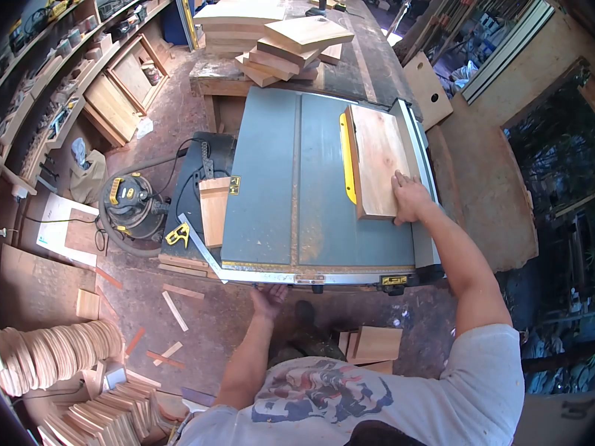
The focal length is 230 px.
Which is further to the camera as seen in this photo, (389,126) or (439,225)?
(389,126)

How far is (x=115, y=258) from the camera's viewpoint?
1.104m

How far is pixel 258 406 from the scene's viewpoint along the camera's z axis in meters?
0.228

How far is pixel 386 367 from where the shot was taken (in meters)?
1.003

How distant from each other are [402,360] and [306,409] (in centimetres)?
156.7

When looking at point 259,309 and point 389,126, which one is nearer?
point 259,309

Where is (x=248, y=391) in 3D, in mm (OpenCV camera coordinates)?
(-103, 347, 369)

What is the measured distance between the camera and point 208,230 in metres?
0.737

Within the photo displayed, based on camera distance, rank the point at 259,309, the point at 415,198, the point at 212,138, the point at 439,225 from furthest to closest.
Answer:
the point at 212,138, the point at 259,309, the point at 415,198, the point at 439,225

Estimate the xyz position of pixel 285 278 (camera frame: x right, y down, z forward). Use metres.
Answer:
(-0.028, 0.125, 0.513)

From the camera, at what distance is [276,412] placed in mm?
210

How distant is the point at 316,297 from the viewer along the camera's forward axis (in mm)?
1313

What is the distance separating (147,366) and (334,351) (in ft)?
4.098

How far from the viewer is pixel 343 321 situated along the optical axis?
1282mm

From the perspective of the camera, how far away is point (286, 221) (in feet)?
1.779

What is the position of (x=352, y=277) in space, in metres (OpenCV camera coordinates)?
(0.134, 0.135, 0.542)

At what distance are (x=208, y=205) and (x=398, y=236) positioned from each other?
62.4 cm

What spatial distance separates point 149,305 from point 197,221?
0.794 meters

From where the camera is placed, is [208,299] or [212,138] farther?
[208,299]

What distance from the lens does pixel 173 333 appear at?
1102 millimetres

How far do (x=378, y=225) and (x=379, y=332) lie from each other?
74.2 centimetres

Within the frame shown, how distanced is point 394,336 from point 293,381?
90.4 centimetres

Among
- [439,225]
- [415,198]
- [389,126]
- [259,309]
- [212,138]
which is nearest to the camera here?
[439,225]
